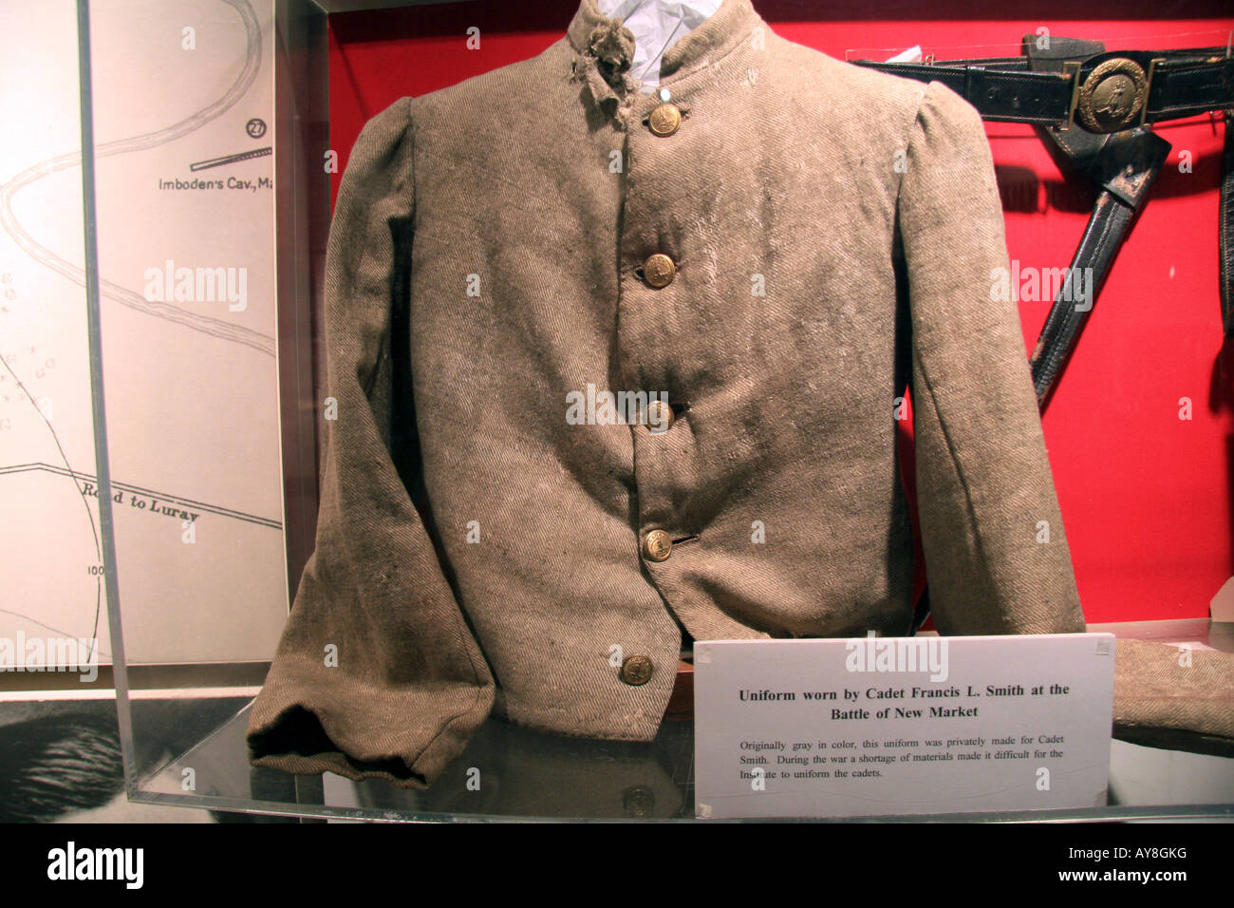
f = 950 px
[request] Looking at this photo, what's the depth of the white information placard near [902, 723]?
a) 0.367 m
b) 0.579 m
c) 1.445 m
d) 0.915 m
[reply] b) 0.579 m
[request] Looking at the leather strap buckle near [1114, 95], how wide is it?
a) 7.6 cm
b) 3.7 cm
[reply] a) 7.6 cm
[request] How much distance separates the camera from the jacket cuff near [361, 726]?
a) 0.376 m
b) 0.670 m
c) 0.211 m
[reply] b) 0.670 m
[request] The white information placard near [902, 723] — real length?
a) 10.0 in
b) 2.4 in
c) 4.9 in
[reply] a) 10.0 in
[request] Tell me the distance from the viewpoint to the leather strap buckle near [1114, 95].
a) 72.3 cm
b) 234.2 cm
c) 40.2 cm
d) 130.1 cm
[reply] a) 72.3 cm
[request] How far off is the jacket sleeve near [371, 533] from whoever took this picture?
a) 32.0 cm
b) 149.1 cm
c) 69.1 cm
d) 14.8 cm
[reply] c) 69.1 cm
